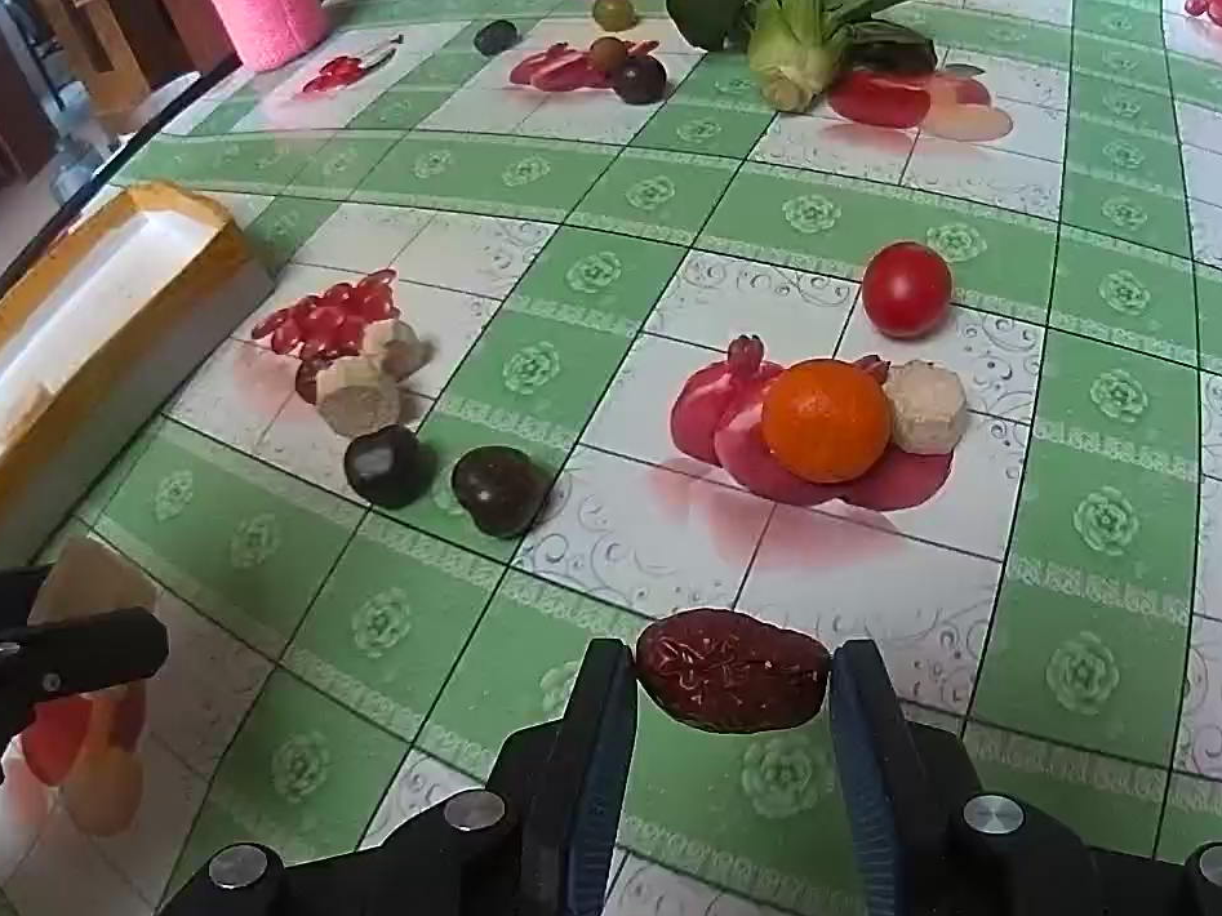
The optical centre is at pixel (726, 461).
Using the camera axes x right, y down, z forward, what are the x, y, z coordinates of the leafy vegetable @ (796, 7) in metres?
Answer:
(0.035, -0.212, 0.330)
